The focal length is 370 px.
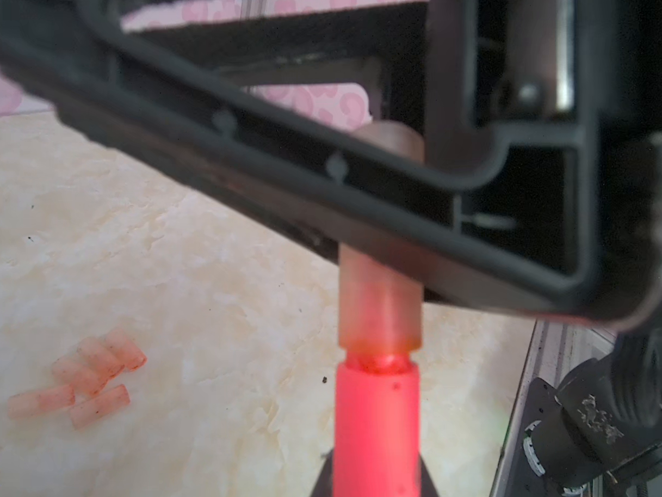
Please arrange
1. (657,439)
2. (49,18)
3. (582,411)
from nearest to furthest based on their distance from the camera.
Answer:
(49,18), (657,439), (582,411)

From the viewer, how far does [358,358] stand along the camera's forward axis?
0.201 ft

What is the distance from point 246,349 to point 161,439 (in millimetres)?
99

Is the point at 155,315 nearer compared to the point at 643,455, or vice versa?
the point at 643,455

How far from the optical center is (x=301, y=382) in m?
0.362

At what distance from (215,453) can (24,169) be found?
38.8cm

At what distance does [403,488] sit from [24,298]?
405 mm

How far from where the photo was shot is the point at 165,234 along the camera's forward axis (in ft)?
1.484

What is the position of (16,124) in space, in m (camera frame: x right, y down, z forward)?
(-0.394, -0.146, 0.516)

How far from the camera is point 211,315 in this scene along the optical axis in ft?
1.283

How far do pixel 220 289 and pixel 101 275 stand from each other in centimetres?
10.9

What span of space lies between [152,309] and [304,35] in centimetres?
35.4

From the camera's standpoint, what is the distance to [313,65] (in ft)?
0.268

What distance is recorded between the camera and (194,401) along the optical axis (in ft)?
1.065

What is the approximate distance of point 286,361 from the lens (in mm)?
375

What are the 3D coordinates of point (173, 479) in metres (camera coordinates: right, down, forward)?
(-0.114, 0.159, 0.280)

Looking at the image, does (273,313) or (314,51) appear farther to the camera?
(273,313)

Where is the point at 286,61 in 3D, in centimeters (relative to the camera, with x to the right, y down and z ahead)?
(-0.9, -3.7, 8.0)

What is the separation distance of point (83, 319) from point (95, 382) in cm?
7.1

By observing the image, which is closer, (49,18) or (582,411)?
(49,18)

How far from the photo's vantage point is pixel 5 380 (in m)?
0.301

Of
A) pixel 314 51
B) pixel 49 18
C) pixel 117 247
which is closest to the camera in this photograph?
pixel 49 18

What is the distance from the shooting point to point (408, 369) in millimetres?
61
